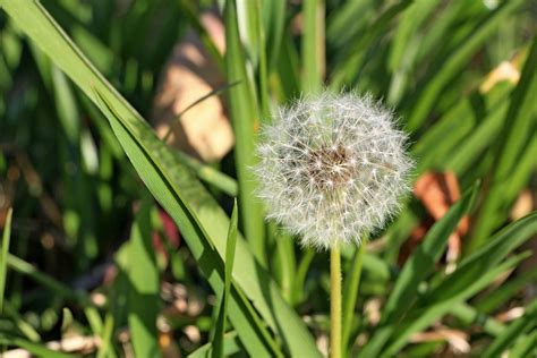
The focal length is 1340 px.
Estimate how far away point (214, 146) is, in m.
0.482
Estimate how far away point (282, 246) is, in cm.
42.4
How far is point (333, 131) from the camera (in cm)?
35.1
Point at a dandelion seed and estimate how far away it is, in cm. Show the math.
Position in the image: (332, 168)
Opposite edges: (283, 226), (383, 108)
Size in the image = sqrt((383 - 283)^2 + (226 - 108)^2) = 155 px
Physical size ≈ 4.0 cm
Depth = focal length * physical size / size in the image = 1340 * 4.0 / 155 = 34.6 cm
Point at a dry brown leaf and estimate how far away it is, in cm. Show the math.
Position in the image: (190, 88)
Opposite edges: (194, 155), (203, 14)
Size in the image = sqrt((203 - 194)^2 + (155 - 14)^2) = 141 px
Physical size ≈ 5.2 cm
Depth = focal length * physical size / size in the image = 1340 * 5.2 / 141 = 49.4 cm
